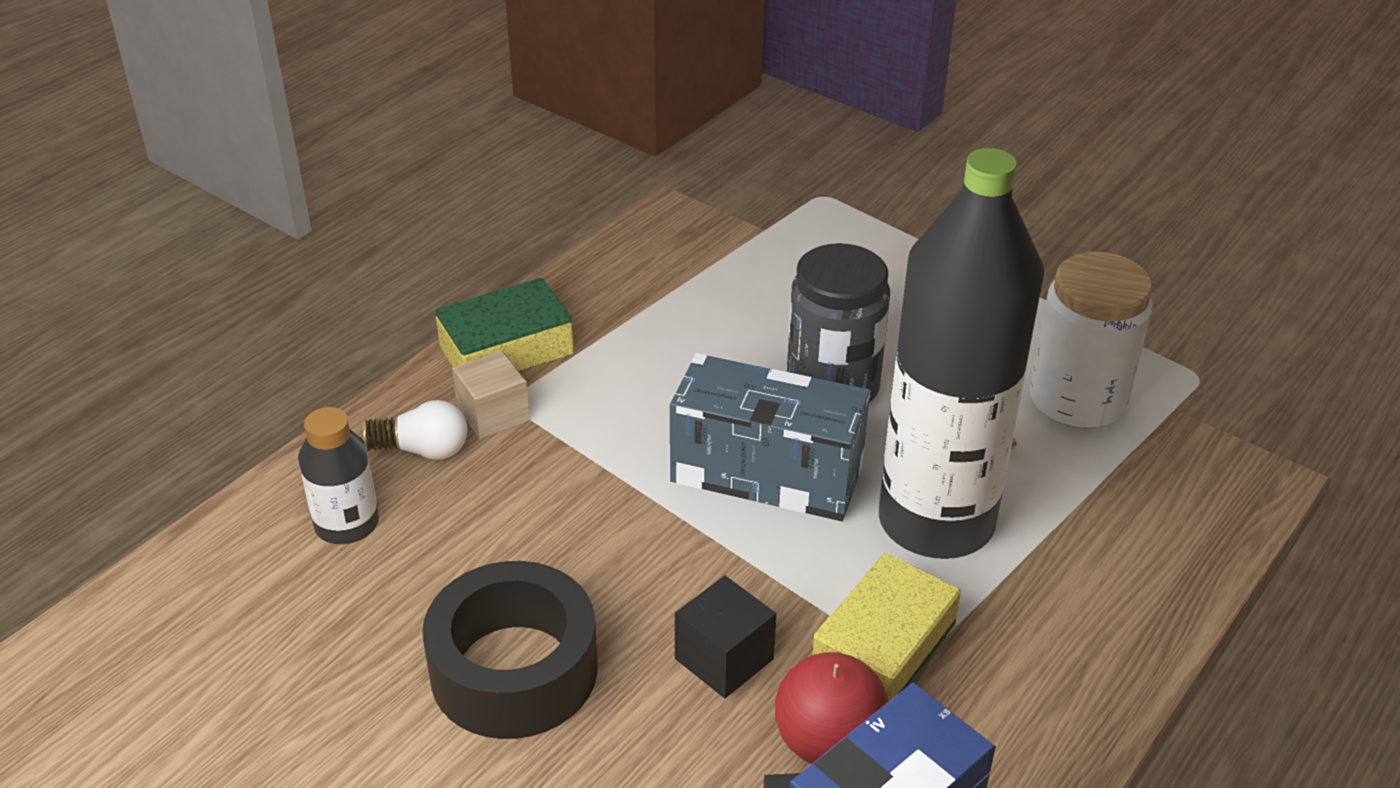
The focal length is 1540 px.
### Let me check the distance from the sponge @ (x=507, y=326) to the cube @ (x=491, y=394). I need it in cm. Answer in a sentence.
My estimate is 8.6 centimeters.

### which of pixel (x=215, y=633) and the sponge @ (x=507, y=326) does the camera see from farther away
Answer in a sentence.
The sponge @ (x=507, y=326) sits farther back.

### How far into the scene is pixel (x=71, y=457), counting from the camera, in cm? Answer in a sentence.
It's about 230.9 centimeters away.

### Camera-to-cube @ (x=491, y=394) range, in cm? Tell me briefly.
Roughly 119.1 centimeters from the viewpoint.

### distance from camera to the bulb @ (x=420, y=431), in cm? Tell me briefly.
116.6 centimeters.

